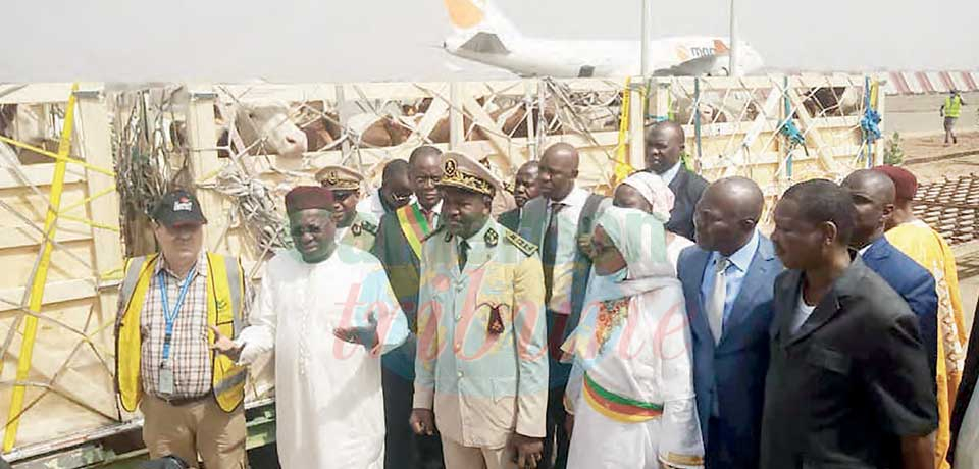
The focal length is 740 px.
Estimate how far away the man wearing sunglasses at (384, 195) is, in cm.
374.8
